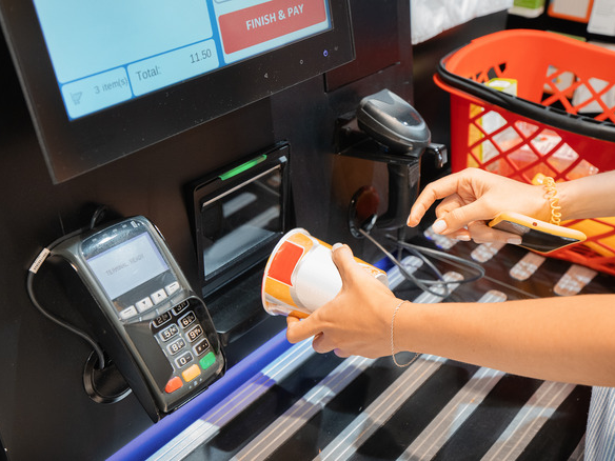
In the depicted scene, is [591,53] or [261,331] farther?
[591,53]

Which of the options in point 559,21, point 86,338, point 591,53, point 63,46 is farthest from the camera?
point 559,21

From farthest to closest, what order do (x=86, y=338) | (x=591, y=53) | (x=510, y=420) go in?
(x=591, y=53)
(x=510, y=420)
(x=86, y=338)

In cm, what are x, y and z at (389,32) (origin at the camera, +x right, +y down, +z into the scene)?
(12, -29, 92)

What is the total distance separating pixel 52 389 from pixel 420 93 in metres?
0.79

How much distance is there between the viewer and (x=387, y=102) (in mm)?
854

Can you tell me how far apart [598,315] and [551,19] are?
1084 millimetres

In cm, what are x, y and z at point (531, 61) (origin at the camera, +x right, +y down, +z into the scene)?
(43, -32, 118)

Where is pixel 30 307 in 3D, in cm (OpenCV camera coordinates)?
(-28, 8, 62)

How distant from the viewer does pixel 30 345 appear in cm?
63

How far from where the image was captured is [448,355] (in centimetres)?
59

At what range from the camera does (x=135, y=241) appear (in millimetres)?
631

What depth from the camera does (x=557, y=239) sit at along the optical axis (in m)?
0.72

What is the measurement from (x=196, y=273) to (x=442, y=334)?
333 millimetres

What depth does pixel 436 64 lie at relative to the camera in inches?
44.7

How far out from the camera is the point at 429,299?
0.98m

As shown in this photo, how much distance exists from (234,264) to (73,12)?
0.40 m

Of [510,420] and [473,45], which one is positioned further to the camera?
[473,45]

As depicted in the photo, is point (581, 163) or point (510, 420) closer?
point (510, 420)

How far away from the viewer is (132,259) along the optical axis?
625 mm

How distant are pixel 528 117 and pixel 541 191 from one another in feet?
0.48

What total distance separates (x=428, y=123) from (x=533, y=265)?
0.33 metres

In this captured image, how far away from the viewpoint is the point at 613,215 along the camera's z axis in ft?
2.55
